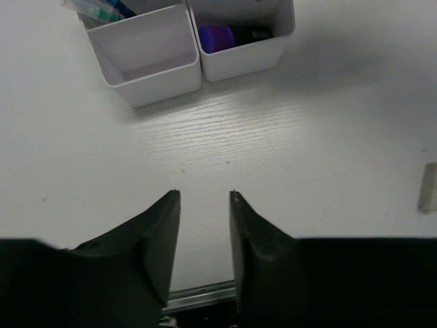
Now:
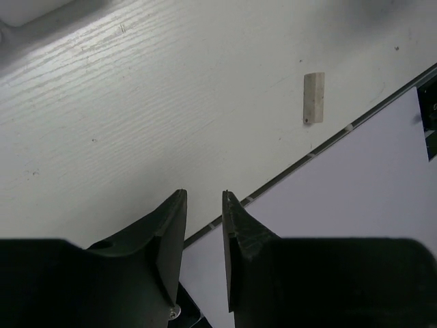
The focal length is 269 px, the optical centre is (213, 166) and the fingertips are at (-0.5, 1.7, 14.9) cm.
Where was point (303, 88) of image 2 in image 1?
[423, 175]
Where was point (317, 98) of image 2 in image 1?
[435, 186]
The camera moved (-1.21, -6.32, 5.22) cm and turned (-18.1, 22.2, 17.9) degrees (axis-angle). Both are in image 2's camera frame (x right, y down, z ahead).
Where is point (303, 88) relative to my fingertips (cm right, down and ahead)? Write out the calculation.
In image 1: (423, 175)
Lens distortion: small
With the camera's turn undone = (423, 175) rotated by (18.1, -22.2, -17.9) degrees = (279, 51)
Disparity in y = 51 − 88 = -37 px
Pixels from centre = 51 − 166 = -115 px
Depth = (focal length × move down − pixels from centre × move ahead) / disparity = (269 × (-6.32) − (-115) × 5.22) / (-37) = (-1700.08 − (-600.3)) / (-37) = -1099.78 / (-37) = 29.7 cm
Right of the camera = (x − centre x) × depth / focal length = (303 − 213) × 29.7 / 269 = 9.9 cm
Down from the camera = (y − centre y) × depth / focal length = (88 − 166) × 29.7 / 269 = -8.6 cm
From the fingertips = (right, down, depth) − fingertips = (9.9, -8.6, 29.7) − (-0.5, 1.7, 14.9) = (10.4, -10.3, 14.8) cm
Between the fingers? no
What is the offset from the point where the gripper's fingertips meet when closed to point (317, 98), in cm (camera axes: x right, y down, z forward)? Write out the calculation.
In image 1: (435, 186)
Lens distortion: small
With the camera's turn undone = (435, 186) rotated by (18.1, -22.2, -17.9) degrees = (289, 59)
Disparity in y = 59 − 98 = -39 px
Pixels from centre = 59 − 166 = -107 px
Depth = (focal length × move down − pixels from centre × move ahead) / disparity = (269 × (-6.32) − (-107) × 5.22) / (-39) = (-1700.08 − (-558.54)) / (-39) = -1141.54 / (-39) = 29.3 cm
Right of the camera ≈ 11.4 cm
Down from the camera ≈ -7.5 cm
From the fingertips = (right, down, depth) − fingertips = (11.4, -7.5, 29.3) − (-0.5, 1.7, 14.9) = (11.9, -9.2, 14.4) cm
Between the fingers? no
